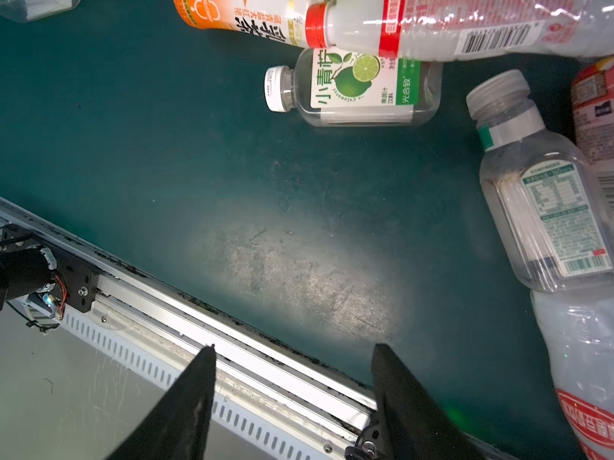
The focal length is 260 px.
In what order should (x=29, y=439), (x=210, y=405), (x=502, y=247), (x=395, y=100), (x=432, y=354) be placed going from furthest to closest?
(x=29, y=439) → (x=432, y=354) → (x=502, y=247) → (x=395, y=100) → (x=210, y=405)

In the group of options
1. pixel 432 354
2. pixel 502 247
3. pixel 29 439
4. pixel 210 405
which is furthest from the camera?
pixel 29 439

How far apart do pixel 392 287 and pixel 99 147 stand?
0.429 metres

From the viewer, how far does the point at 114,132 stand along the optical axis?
336 mm

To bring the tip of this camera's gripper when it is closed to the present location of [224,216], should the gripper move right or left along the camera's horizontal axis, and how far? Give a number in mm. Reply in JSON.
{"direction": "left", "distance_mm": 97}

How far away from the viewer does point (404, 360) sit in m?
0.297

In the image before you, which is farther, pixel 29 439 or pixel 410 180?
pixel 29 439

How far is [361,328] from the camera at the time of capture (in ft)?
0.990

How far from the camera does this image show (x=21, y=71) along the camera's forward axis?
359 millimetres

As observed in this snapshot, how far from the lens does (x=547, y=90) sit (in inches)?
9.27

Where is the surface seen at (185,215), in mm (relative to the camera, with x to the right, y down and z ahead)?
(-160, -19, 330)

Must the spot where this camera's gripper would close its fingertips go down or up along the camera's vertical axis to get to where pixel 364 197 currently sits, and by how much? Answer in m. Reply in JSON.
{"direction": "up", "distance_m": 0.078}

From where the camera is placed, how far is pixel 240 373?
1.131ft

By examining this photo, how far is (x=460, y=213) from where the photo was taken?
0.866 ft

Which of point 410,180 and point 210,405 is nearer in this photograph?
point 210,405

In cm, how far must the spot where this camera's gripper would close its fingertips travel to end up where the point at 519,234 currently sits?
21.0

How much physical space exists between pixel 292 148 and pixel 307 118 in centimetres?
4.6

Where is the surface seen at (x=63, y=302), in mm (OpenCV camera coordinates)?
(-374, 103, 379)

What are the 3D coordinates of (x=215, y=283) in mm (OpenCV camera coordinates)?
(-120, 64, 334)

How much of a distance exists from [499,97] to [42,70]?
58.5cm

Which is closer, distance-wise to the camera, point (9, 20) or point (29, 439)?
point (9, 20)

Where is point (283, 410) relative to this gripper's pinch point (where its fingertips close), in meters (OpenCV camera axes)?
(-0.023, 0.166, 0.239)

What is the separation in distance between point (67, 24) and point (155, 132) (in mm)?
211

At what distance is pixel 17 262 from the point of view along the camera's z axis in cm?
33.3

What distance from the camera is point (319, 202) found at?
0.954 ft

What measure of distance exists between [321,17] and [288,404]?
38.8 centimetres

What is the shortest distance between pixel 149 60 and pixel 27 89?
0.781 ft
